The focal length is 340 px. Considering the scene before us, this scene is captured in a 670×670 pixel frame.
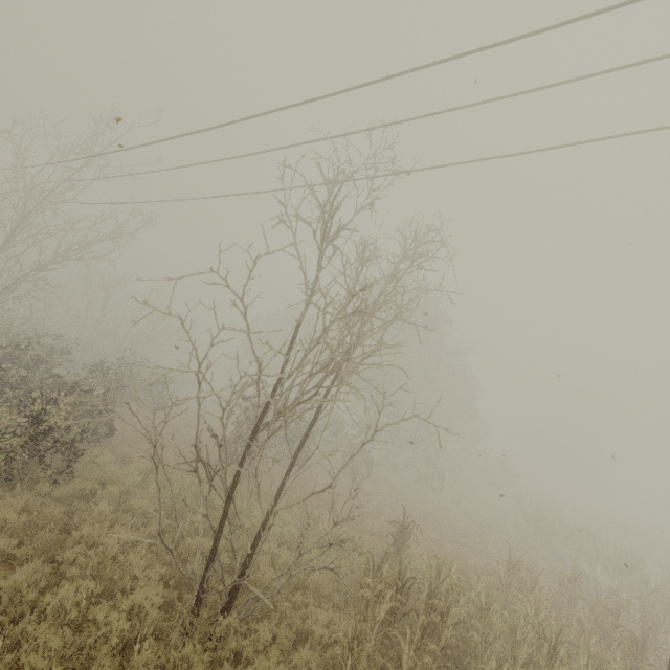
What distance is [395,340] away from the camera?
29.2 metres

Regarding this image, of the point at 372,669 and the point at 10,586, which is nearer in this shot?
the point at 10,586

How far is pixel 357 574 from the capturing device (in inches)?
371

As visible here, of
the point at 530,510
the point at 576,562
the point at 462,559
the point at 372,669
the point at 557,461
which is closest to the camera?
the point at 372,669

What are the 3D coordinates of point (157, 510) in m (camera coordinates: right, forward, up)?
(-5.05, 9.54, -4.99)

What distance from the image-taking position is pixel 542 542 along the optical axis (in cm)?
1886

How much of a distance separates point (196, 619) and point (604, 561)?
2270cm

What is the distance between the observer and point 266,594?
6.18 metres

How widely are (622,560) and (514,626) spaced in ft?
44.4

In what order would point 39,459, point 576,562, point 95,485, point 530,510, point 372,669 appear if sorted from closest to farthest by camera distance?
point 372,669 → point 39,459 → point 95,485 → point 576,562 → point 530,510

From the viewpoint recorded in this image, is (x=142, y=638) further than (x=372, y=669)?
No

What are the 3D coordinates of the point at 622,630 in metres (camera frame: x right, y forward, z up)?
(8.04, 9.37, -8.27)

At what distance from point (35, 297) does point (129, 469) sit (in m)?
12.1

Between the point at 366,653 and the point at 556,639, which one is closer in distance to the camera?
the point at 366,653

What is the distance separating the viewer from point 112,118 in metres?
17.5

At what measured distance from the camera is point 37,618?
5199 millimetres

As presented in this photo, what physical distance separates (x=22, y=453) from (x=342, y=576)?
8.93m

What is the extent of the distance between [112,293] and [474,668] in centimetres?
3158

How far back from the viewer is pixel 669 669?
5.49 meters

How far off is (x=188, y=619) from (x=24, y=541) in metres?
3.66
